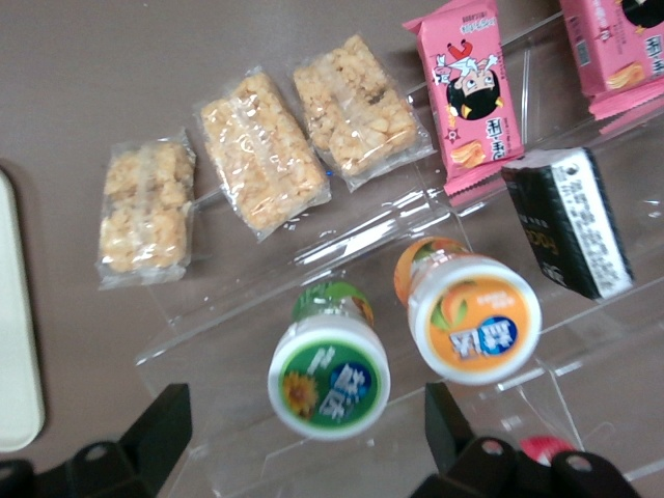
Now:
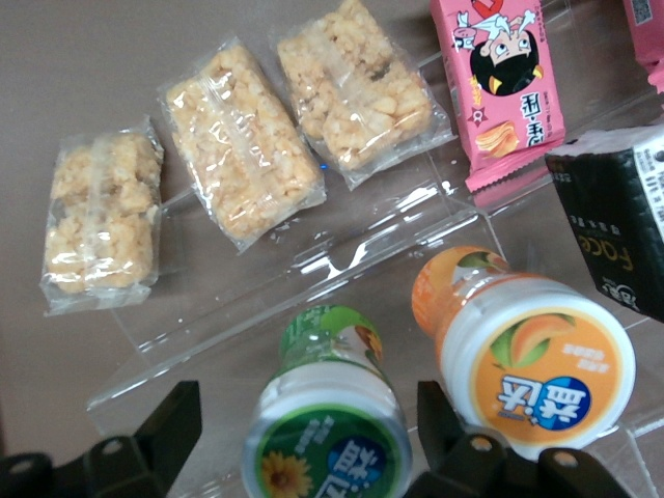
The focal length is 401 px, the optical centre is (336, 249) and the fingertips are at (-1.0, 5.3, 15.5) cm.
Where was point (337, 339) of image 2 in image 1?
[338, 304]
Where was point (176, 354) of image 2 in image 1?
[205, 322]
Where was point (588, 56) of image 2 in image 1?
[547, 88]
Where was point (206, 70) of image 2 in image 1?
[235, 92]
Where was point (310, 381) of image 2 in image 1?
[318, 323]
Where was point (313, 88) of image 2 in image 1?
[322, 109]
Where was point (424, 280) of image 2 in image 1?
[404, 259]
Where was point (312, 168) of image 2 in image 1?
[320, 173]
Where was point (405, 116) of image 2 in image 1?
[395, 134]
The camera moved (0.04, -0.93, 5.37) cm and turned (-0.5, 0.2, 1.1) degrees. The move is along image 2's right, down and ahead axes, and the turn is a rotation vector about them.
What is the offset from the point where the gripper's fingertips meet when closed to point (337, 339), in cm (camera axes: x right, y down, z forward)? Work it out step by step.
Match in image 1: (338, 304)
Lens distortion: small
With the camera's turn undone = (338, 304) rotated by (0.5, -0.2, -1.1) degrees = (338, 300)
Parallax in y = 300 - 339 = -39 px
Pixels from centre = 300 - 249 = 51 px
Depth = (focal length * move down - pixels from centre * move ahead) / parallax = (401 * (-0.93) - 51 * 5.37) / (-39) = (-372.93 - 273.87) / (-39) = -646.8 / (-39) = 16.6 cm
Right of the camera = (x - centre x) * depth / focal length = (337 - 336) * 16.6 / 401 = 0.0 cm
Down from the camera = (y - centre y) * depth / focal length = (339 - 249) * 16.6 / 401 = 3.7 cm
From the fingertips = (right, down, depth) - fingertips = (0.0, 3.7, 16.6) - (-1.0, 5.3, 15.5) = (1.0, -1.6, 1.1) cm
If I closed now, would that point be between the fingertips? maybe
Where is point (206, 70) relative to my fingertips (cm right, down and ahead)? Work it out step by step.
Match in image 1: (235, 92)
Lens distortion: small
With the camera's turn undone = (235, 92) rotated by (0.5, -0.2, -1.1) degrees = (230, 90)
Parallax in x = 230 - 206 = 24 px
Pixels from centre = 230 - 336 = -106 px
Depth = (focal length * move right - pixels from centre * move ahead) / parallax = (401 * 0.04 - (-106) * 5.37) / 24 = (16.04 - (-569.22)) / 24 = 585.26 / 24 = 24.4 cm
Right of the camera = (x - centre x) * depth / focal length = (206 - 336) * 24.4 / 401 = -7.9 cm
Down from the camera = (y - centre y) * depth / focal length = (70 - 249) * 24.4 / 401 = -10.9 cm
From the fingertips = (right, down, depth) - fingertips = (-7.9, -10.9, 24.4) - (-1.0, 5.3, 15.5) = (-6.9, -16.2, 8.9) cm
If I closed now, would that point be between the fingertips? no
